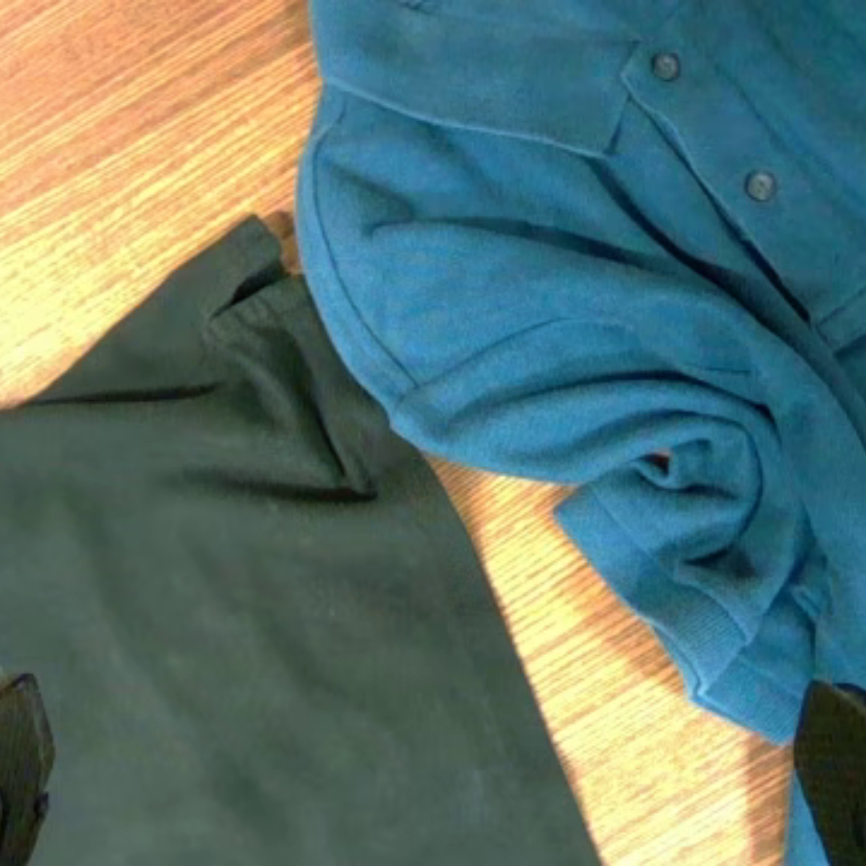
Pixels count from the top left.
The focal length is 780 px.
The sideways direction that takes the gripper away from the blue shirt @ column 761, row 256 is left.
For the black cloth @ column 171, row 540 to get to the blue shirt @ column 761, row 256, it must be dragged across the image to the right.
the on-screen vertical direction for getting the blue shirt @ column 761, row 256 to the black cloth @ column 171, row 540 is down
